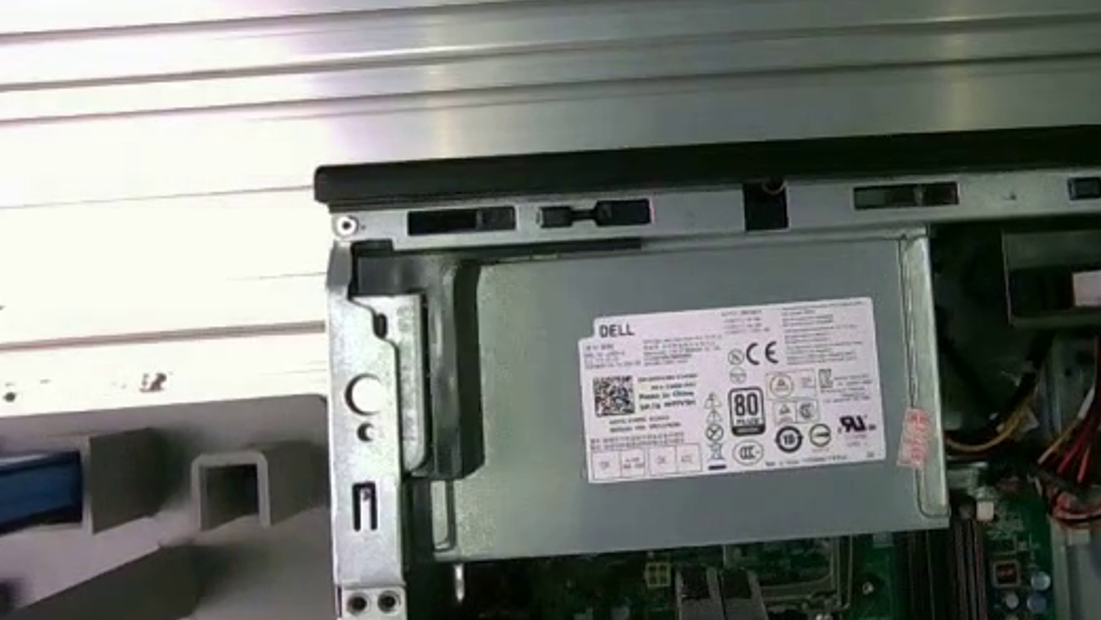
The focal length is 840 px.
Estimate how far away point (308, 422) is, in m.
0.367
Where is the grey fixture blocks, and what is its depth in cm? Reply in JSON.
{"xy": [222, 488], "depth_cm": 33.5}
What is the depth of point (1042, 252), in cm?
22.4
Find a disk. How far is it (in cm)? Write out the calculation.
Position in the image: (30, 488)
Endpoints: (31, 457), (39, 526)
Apparent size = sqrt((39 - 31)^2 + (526 - 457)^2) = 69 px
True size ≈ 2.6 cm
Depth = focal length * true size / apparent size = 840 * 2.6 / 69 = 31.7 cm
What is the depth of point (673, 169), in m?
0.209
